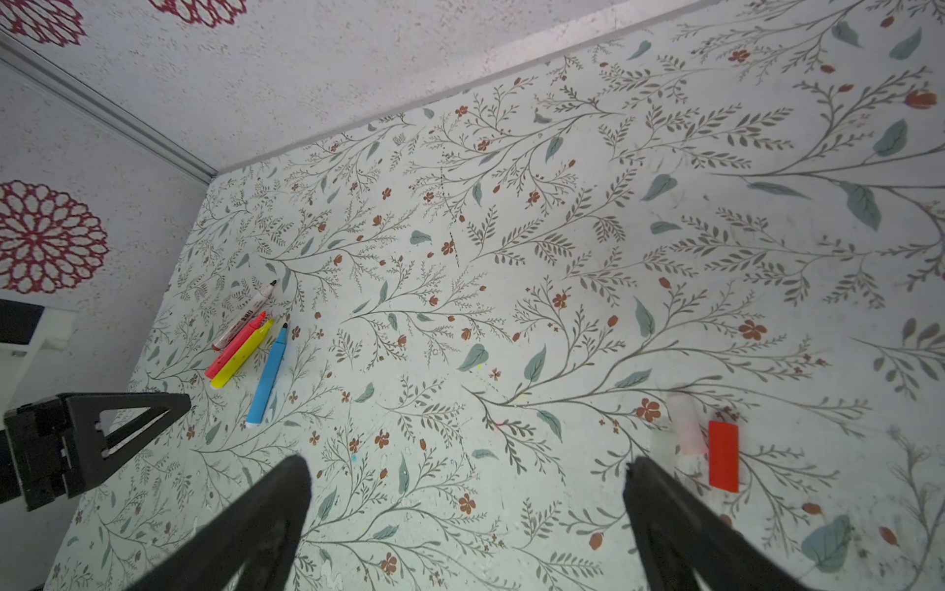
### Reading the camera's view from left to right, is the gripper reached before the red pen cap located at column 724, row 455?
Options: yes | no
yes

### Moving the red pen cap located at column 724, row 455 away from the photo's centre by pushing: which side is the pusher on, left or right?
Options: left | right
left

